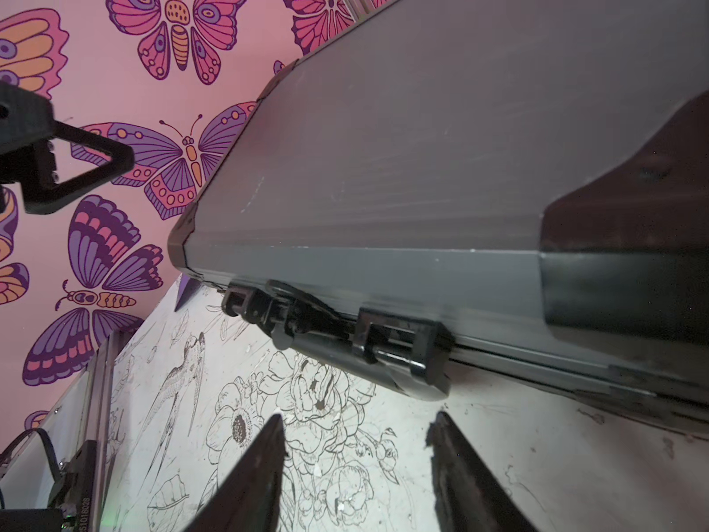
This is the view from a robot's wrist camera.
[request] Which of the spot at (291, 408) and the black latch at (399, 355) is at the greater distance from the camera?
[reply] The spot at (291, 408)
[request] What is the distance between the black latch at (399, 355) and the spot at (236, 352), measured point to point?
[reply] 237 mm
[request] Could you work out the distance between the spot at (17, 263) and the spot at (528, 100)?
[reply] 661 mm
[request] what depth is the spot at (132, 194) at
[reply] 492 mm
[request] Between the spot at (283, 399) and the spot at (17, 263), which is further from where the shot was taken?
[reply] The spot at (17, 263)
